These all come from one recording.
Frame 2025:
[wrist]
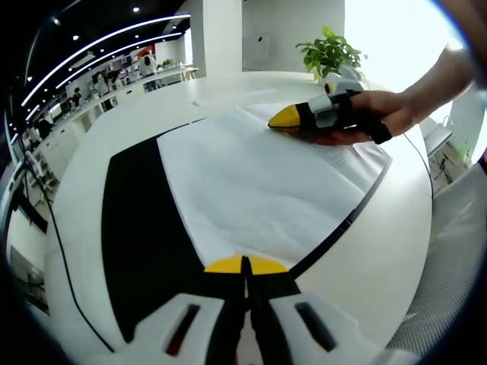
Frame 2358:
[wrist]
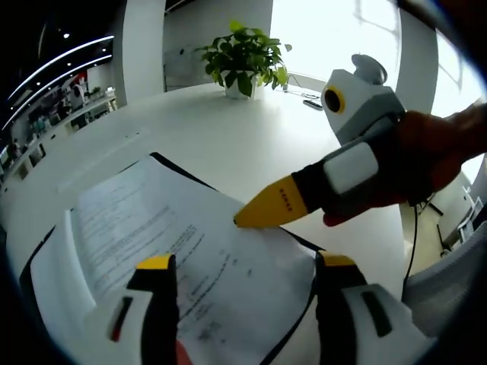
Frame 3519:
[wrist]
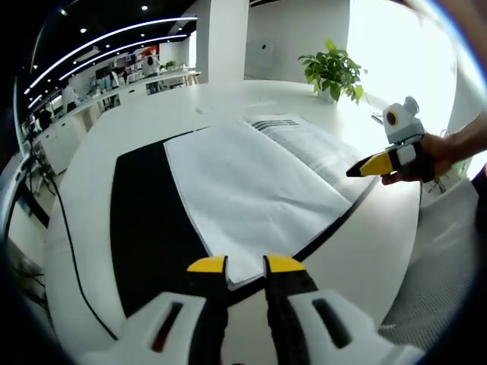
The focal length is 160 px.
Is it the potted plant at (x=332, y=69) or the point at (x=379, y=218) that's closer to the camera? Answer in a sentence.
Pretty sure it's the point at (x=379, y=218).
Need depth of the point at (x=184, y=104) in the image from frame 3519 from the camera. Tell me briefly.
Somewhere near 50.2 centimeters.
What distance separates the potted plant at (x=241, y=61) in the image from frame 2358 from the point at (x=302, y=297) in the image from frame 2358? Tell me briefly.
Around 66.2 centimeters, point to point.
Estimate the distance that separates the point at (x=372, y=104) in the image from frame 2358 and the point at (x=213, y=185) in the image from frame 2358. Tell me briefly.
Around 19.9 centimeters.
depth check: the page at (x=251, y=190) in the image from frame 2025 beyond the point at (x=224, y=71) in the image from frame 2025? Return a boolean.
false
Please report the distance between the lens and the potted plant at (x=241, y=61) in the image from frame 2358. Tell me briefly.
Estimated at 47.5 centimeters.
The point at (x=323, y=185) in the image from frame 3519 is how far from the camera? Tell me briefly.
About 21.2 centimeters.
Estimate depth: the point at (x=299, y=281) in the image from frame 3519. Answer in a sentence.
It's 7.4 centimeters away.
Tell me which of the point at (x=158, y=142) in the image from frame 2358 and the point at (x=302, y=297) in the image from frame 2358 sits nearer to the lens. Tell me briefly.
The point at (x=302, y=297) in the image from frame 2358.
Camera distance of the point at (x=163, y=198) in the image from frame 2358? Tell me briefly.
Depth: 17.6 centimeters.
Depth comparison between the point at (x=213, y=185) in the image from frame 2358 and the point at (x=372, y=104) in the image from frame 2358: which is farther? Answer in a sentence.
The more distant is the point at (x=213, y=185) in the image from frame 2358.
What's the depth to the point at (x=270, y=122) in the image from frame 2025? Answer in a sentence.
It's 22.2 centimeters away.
